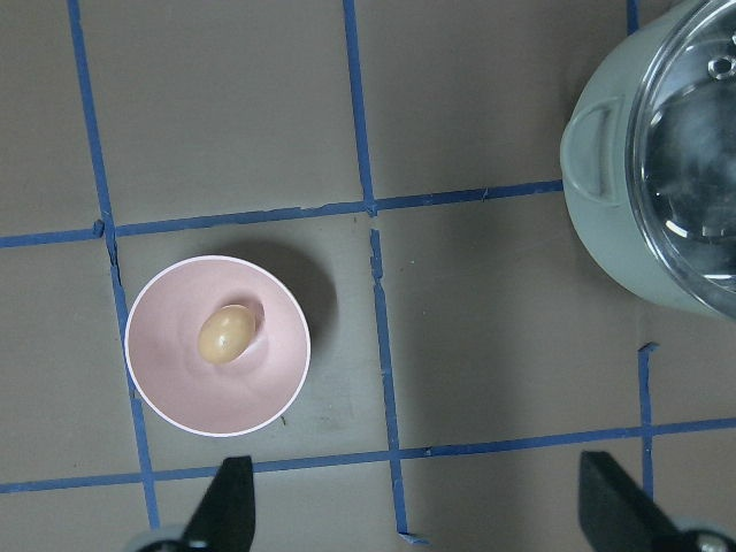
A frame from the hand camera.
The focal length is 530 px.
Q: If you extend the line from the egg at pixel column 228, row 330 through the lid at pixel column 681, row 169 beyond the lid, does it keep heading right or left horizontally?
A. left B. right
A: B
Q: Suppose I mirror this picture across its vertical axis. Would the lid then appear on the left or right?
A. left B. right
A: A
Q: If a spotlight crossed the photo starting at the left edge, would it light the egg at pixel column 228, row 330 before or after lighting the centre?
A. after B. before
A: B
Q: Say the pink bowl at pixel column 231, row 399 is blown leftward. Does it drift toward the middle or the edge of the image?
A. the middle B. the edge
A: B
